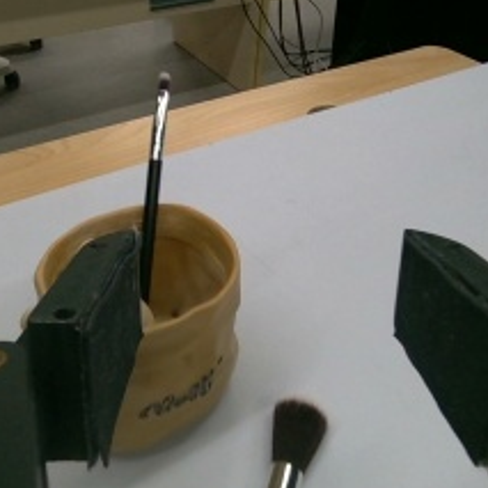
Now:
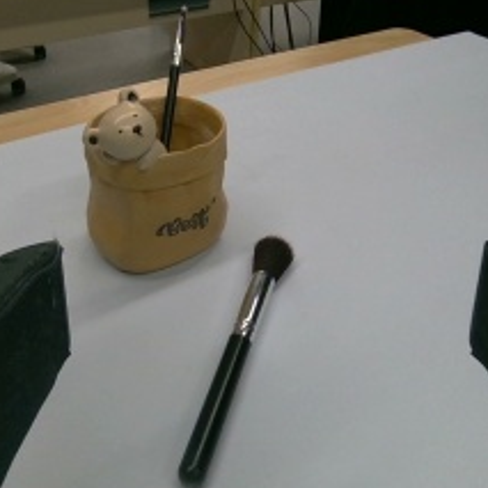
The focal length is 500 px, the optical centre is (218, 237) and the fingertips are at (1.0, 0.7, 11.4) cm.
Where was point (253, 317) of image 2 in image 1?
out of view
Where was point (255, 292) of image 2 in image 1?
out of view
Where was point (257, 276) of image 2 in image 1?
[280, 470]
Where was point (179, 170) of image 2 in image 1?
[175, 343]
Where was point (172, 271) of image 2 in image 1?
[167, 446]
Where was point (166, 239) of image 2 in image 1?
[153, 419]
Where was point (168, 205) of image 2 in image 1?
[157, 384]
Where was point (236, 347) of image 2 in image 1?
out of view
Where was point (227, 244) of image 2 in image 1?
[239, 393]
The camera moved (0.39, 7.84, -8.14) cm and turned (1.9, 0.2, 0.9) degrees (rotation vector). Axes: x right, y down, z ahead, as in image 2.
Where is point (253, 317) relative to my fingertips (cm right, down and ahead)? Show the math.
In image 1: out of view, so can't triangulate
Estimated depth ≈ 25.7 cm
Right of the camera = (x - centre x) * depth / focal length = (253 - 218) * 25.7 / 500 = 1.8 cm
Down from the camera = (y - centre y) * depth / focal length = (317 - 237) * 25.7 / 500 = 4.1 cm
From the fingertips = (right, down, depth) - fingertips = (1.8, 4.1, 25.7) - (1.0, 0.7, 11.4) = (0.8, 3.4, 14.3) cm
Between the fingers? no
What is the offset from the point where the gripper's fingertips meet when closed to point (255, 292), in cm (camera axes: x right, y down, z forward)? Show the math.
In image 1: out of view, so can't triangulate
Estimated depth ≈ 26.9 cm
Right of the camera = (x - centre x) * depth / focal length = (255 - 218) * 26.9 / 500 = 2.0 cm
Down from the camera = (y - centre y) * depth / focal length = (292 - 237) * 26.9 / 500 = 3.0 cm
From the fingertips = (right, down, depth) - fingertips = (2.0, 3.0, 26.9) - (1.0, 0.7, 11.4) = (1.0, 2.3, 15.5) cm
Between the fingers? no
